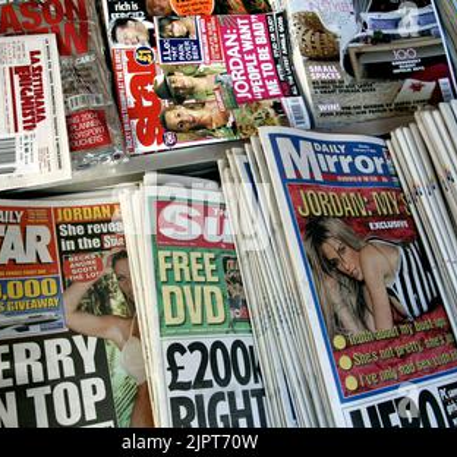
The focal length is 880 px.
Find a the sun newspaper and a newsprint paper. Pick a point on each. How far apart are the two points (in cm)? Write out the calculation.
The sun newspaper: pixel (197, 312), depth ≈ 111.0 cm
Newsprint paper: pixel (35, 317), depth ≈ 109.5 cm
Offset in the image plane ≈ 20.2 cm
Depth offset = 111.0 - 109.5 = 1.5 cm
Total distance = √(offset in the image plane² + depth offset²) = √(20.2² + 1.5²) = 20.3 cm
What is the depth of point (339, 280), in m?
1.110
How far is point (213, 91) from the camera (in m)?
1.257
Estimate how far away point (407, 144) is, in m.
1.194
